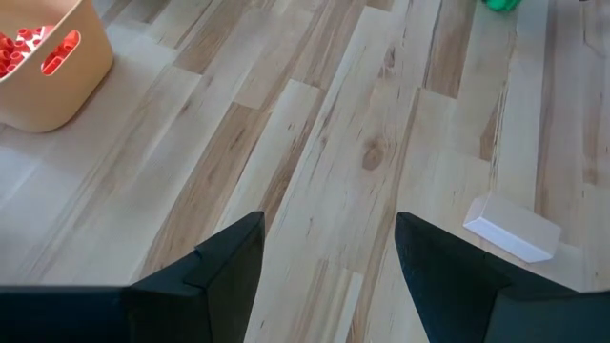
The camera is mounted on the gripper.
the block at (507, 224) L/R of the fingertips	right
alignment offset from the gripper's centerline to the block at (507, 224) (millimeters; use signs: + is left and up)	(-150, -66)
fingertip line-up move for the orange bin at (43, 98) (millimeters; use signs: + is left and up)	(236, 27)
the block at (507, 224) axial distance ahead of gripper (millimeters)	122
